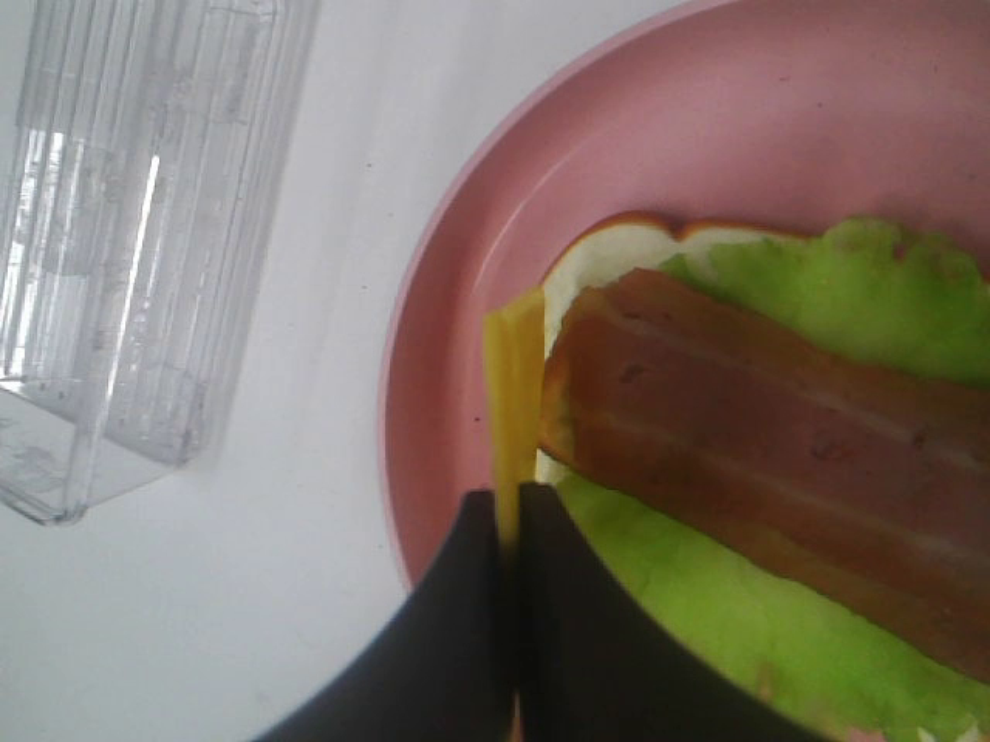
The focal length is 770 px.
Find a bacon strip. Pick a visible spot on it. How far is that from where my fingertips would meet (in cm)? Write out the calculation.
Where the fingertips would meet: at (495, 543), depth ≈ 12.0 cm
Bacon strip: at (840, 472), depth ≈ 16.8 cm
Forward = object depth - fingertip depth = 16.8 - 12.0 = 4.8 cm
Right of the fingertips ≈ 7.4 cm
Down from the fingertips ≈ -0.3 cm
Total distance = √(forward² + right² + down²) = √(4.8² + 7.4² + (-0.3)²) = 8.8 cm
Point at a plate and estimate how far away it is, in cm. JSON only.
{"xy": [785, 115], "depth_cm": 19.5}
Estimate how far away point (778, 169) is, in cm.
19.6
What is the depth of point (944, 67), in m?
0.175
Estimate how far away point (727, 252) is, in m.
0.184
